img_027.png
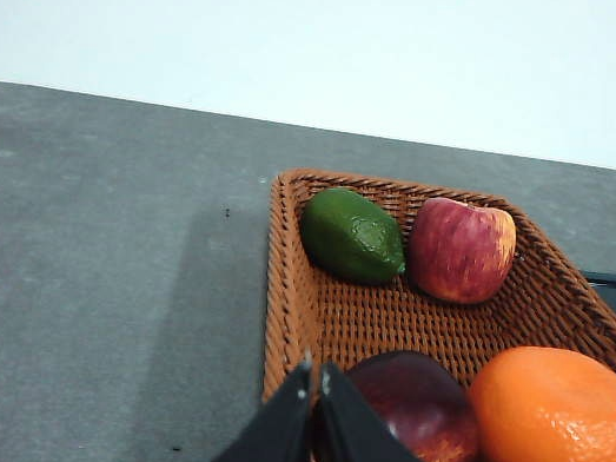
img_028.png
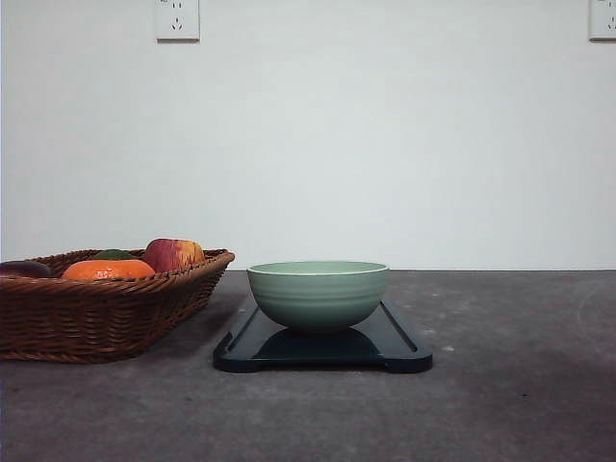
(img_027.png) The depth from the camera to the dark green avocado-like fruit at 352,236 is 35.6 cm.
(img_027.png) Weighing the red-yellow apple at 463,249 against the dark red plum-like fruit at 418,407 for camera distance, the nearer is the dark red plum-like fruit.
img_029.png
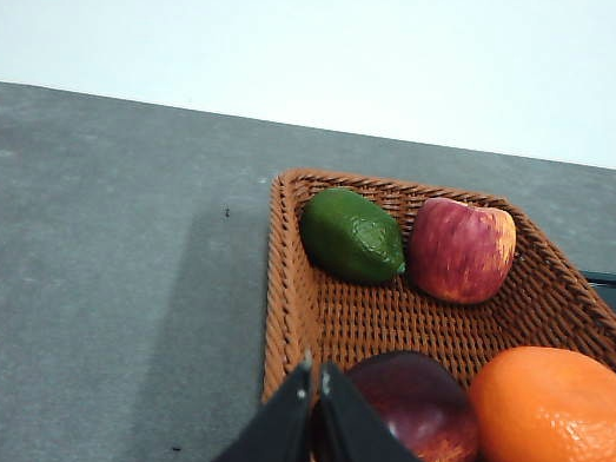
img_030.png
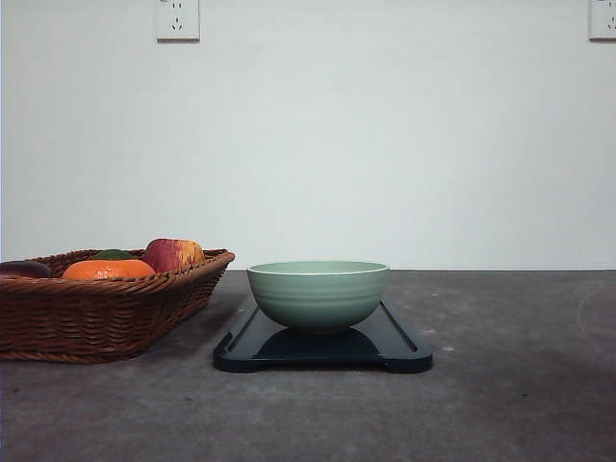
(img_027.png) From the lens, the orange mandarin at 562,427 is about 21.0 cm away.
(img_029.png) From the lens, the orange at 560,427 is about 21.0 cm away.
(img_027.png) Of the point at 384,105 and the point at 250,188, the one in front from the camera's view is the point at 250,188.
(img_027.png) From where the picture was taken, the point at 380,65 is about 69.2 cm away.
